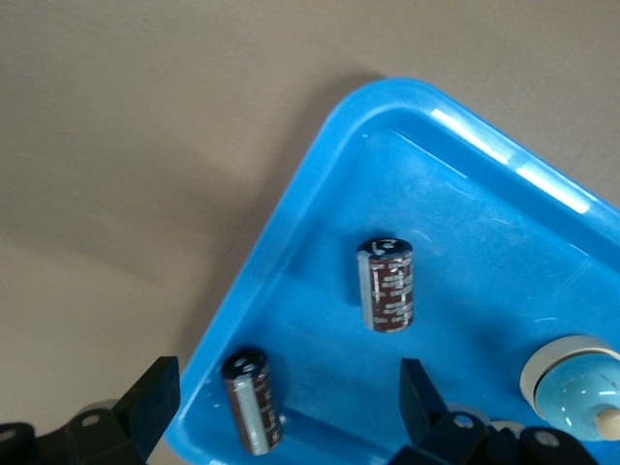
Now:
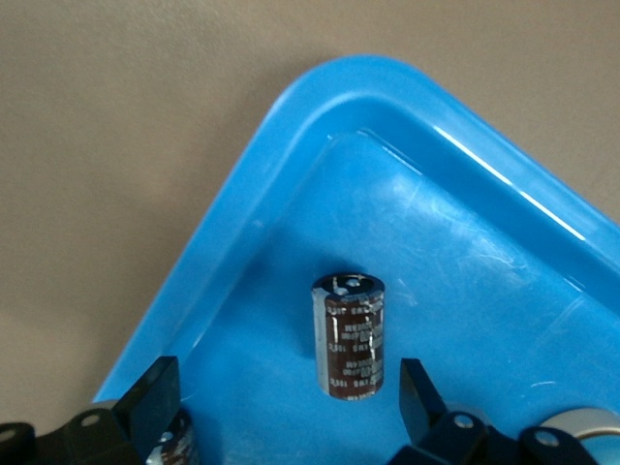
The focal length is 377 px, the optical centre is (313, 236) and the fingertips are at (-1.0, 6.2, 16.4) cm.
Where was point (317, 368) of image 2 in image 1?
[363, 310]
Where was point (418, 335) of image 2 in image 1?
[439, 282]
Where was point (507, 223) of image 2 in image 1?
[506, 193]
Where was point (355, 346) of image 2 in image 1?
[392, 292]
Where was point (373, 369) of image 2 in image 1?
[406, 308]
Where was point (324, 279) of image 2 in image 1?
[365, 243]
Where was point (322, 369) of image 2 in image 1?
[367, 311]
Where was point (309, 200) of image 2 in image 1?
[351, 184]
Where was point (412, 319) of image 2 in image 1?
[433, 269]
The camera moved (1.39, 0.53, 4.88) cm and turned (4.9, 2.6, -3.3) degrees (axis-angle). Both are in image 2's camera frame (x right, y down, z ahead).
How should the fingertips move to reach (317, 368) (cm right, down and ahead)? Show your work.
In image 1: (363, 310)
Lens distortion: small
With the camera's turn undone = (363, 310) rotated by (-4.9, -2.6, 3.3) degrees = (341, 346)
Disparity in x = 341 - 317 = 24 px
Pixels from centre = 341 - 313 = 28 px
Depth = (focal length * move right - pixels from centre * move ahead) / disparity = (377 * 1.39 - 28 * 4.88) / 24 = (524.03 - 136.64) / 24 = 387.39 / 24 = 16.1 cm
Right of the camera = (x - centre x) * depth / focal length = (317 - 313) * 16.1 / 377 = 0.2 cm
Down from the camera = (y - centre y) * depth / focal length = (368 - 236) * 16.1 / 377 = 5.6 cm
From the fingertips = (right, down, depth) - fingertips = (0.2, 5.6, 16.1) - (-1.0, 6.2, 16.4) = (1.2, -0.6, -0.3) cm
Between the fingers? yes
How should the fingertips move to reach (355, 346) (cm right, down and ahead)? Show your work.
In image 1: (392, 292)
Lens distortion: small
With the camera's turn undone = (392, 292) rotated by (-4.9, -2.6, 3.3) degrees = (371, 329)
Disparity in y = 329 - 346 = -17 px
Pixels from centre = 329 - 236 = 93 px
Depth = (focal length * move down - pixels from centre * move ahead) / disparity = (377 * 0.53 - 93 * 4.88) / (-17) = (199.81 - 453.84) / (-17) = -254.03 / (-17) = 14.9 cm
Right of the camera = (x - centre x) * depth / focal length = (355 - 313) * 14.9 / 377 = 1.7 cm
Down from the camera = (y - centre y) * depth / focal length = (346 - 236) * 14.9 / 377 = 4.3 cm
From the fingertips = (right, down, depth) - fingertips = (1.7, 4.3, 14.9) - (-1.0, 6.2, 16.4) = (2.7, -1.9, -1.5) cm
Between the fingers? no
